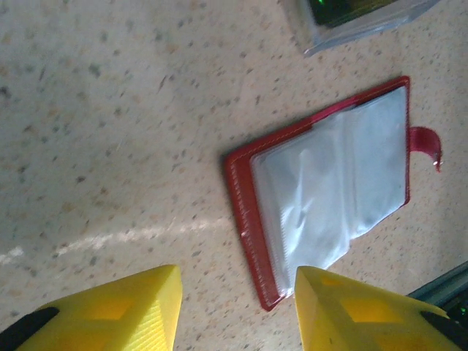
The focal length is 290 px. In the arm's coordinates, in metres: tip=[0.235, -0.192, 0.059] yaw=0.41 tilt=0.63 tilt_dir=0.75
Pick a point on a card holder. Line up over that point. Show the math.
Card holder: at (329, 190)
Spot straight below the gripper: (177, 224)
Offset right in the picture: about 0.094 m
Offset up in the picture: about 0.002 m
Picture right, in the arm's axes = (cos(yaw), sin(yaw)) = (cos(0.41), sin(0.41)) = (0.917, 0.399)
Picture up, in the arm's axes = (-sin(yaw), cos(yaw)) = (-0.399, 0.917)
Move = offset right * picture right + offset up * picture up = 0.094 * (0.917, 0.399) + 0.002 * (-0.399, 0.917) = (0.085, 0.039) m
Goal = tip + move = (0.235, -0.192) + (0.085, 0.039) = (0.320, -0.153) m
Distance to move = sqrt(0.085^2 + 0.039^2) = 0.094 m
Lined up before moving (within 0.02 m)? 0.094 >= 0.02, so no
